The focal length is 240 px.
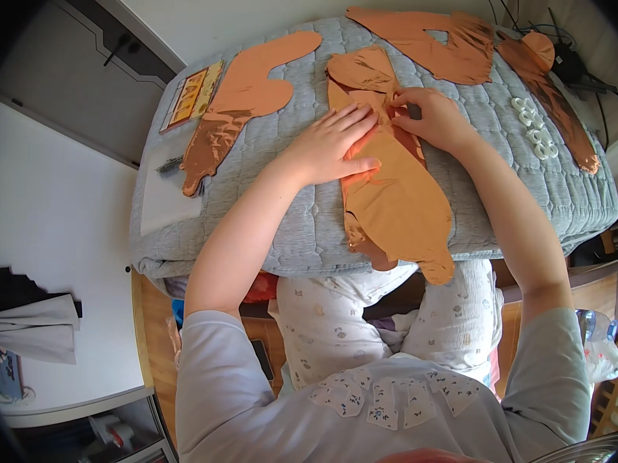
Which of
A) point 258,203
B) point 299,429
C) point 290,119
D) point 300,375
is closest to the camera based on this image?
point 299,429

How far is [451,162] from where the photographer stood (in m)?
0.291

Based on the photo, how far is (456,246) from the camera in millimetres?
305

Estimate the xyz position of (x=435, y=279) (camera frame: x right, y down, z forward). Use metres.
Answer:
(0.152, 0.057, 0.254)

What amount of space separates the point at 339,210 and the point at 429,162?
0.491 ft

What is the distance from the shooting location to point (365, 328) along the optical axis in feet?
1.630

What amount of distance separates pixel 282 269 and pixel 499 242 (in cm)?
35.6

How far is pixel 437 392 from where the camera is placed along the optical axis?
0.245m

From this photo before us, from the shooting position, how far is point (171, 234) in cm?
40.1

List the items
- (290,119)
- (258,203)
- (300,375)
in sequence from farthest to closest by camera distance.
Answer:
1. (300,375)
2. (290,119)
3. (258,203)

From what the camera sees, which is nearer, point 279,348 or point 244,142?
point 244,142

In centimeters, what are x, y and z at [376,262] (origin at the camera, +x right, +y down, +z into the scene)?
(10.1, 4.7, 34.3)

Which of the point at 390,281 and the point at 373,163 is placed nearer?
the point at 373,163

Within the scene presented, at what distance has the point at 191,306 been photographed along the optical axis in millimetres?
300

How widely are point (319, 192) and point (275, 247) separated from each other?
104 mm

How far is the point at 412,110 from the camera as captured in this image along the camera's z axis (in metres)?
0.318

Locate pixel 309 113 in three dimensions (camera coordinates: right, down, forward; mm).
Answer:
(-1, -204, 371)

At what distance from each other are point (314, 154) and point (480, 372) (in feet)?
1.932

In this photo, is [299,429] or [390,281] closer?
[299,429]

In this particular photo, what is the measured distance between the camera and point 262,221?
30.0cm

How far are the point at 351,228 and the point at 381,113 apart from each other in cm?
19.6

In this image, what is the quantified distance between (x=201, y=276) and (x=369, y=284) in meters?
0.341

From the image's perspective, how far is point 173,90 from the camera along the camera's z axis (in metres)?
0.513
